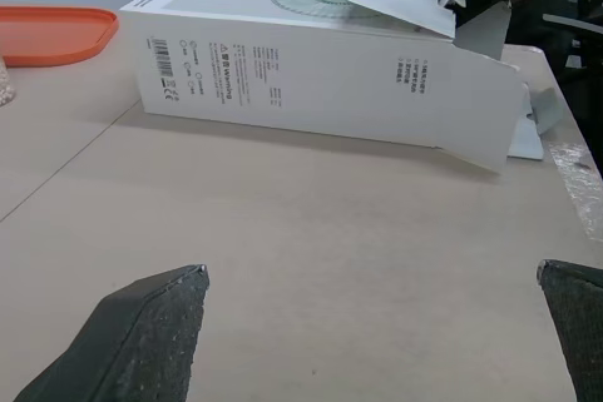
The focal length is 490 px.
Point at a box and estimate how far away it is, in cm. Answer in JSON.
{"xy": [314, 74], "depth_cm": 35.2}
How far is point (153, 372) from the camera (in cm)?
7.2
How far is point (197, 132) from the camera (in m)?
0.38
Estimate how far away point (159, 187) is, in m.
0.32
